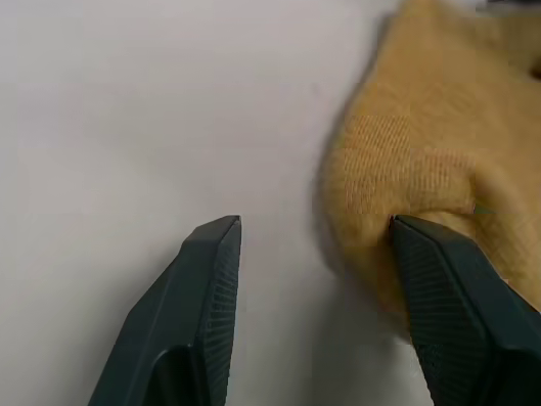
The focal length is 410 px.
### Depth reading at the point at (441, 47)?
(A) 1.2 inches
(B) 2.6 inches
(C) 5.7 inches
C

### Say the depth of the point at (97, 259).
(A) 3.8 inches
(B) 2.7 inches
A

### What is the range offset of the point at (495, 131) behind the point at (324, 304)?
(A) 0.5 inches
(B) 0.2 inches
(C) 1.1 inches
(D) 0.1 inches
C

### Are the camera and the point at (203, 375) separated by more than 5 inches?
(A) No
(B) Yes
A

### What is the true 3D distance from the point at (316, 390) to the point at (441, 47)?
(A) 8.7 inches
(B) 27.8 inches
(C) 15.6 inches
(D) 4.9 inches
D

### Range to the point at (426, 177)?
(A) 13.2 inches
(B) 7.3 inches
(C) 4.0 inches
C

### What is the distance between the camera and the point at (316, 390)?
(A) 3.5 inches
(B) 6.2 inches
A

